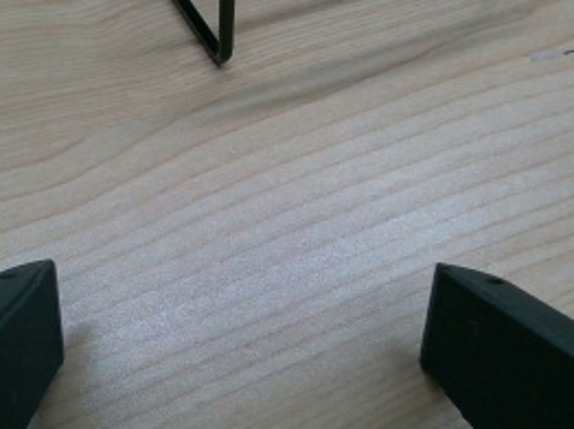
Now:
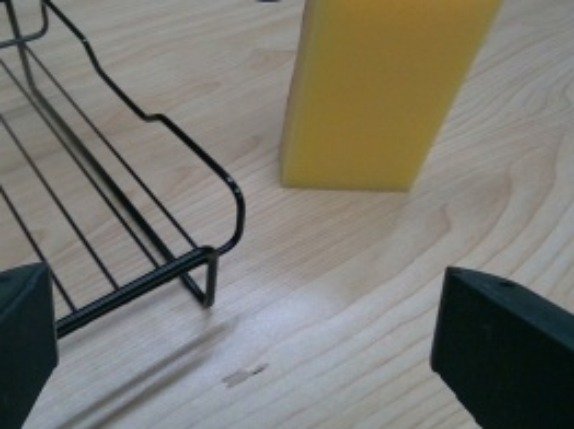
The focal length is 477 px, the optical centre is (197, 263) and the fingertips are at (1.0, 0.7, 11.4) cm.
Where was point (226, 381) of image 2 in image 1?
[530, 56]
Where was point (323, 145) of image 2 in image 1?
out of view
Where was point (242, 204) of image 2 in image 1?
out of view
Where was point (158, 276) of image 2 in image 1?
out of view
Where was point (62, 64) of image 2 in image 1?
out of view
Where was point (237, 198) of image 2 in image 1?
out of view
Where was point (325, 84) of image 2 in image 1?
out of view
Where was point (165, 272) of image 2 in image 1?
out of view
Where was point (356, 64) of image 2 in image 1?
out of view
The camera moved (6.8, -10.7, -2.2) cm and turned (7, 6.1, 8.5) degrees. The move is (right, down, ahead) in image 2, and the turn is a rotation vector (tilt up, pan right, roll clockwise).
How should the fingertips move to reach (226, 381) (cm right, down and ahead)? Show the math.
Match in image 1: (530, 56)
Lens distortion: small
Corrected for the turn = (530, 56) rotated by (-7, -6.1, -8.5) degrees = (421, 94)
Parallax in y = 94 - 381 = -287 px
Pixels from centre = 94 - 263 = -169 px
Depth = (focal length × move down - pixels from centre × move ahead) / parallax = (477 × (-10.7) - (-169) × (-2.2)) / (-287) = (-5103.9 - 371.8) / (-287) = -5475.7 / (-287) = 19.1 cm
Right of the camera = (x - centre x) × depth / focal length = (226 - 197) × 19.1 / 477 = 1.2 cm
Down from the camera = (y - centre y) × depth / focal length = (381 - 263) × 19.1 / 477 = 4.7 cm
Offset = (right, down, depth) - fingertips = (1.2, 4.7, 19.1) - (1.0, 0.7, 11.4) = (0.2, 4.0, 7.7) cm
Between the fingers? no
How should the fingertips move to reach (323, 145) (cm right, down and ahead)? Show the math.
Match in image 1: out of view, so can't triangulate
Depth ≈ 22.9 cm
Right of the camera = (x - centre x) × depth / focal length = (323 - 197) × 22.9 / 477 = 6.0 cm
Down from the camera = (y - centre y) × depth / focal length = (145 - 263) × 22.9 / 477 = -5.7 cm
Offset = (right, down, depth) - fingertips = (6.0, -5.7, 22.9) - (1.0, 0.7, 11.4) = (5.0, -6.4, 11.5) cm
Between the fingers? no
